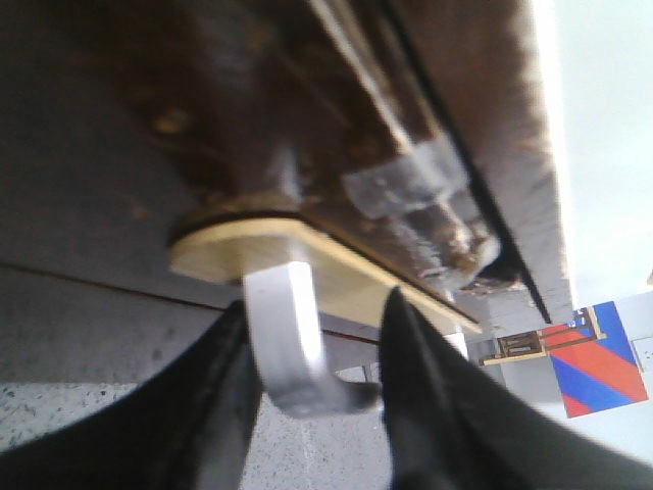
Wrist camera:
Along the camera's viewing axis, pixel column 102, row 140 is sixty-three millimetres out.
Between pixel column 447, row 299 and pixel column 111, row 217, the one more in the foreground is pixel column 111, row 217.
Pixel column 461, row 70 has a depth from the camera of sixty-four millimetres.
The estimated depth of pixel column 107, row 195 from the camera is seventy-four millimetres.
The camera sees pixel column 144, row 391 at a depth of seventy-nine millimetres.
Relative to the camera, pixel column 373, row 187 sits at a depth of eighty-five millimetres.
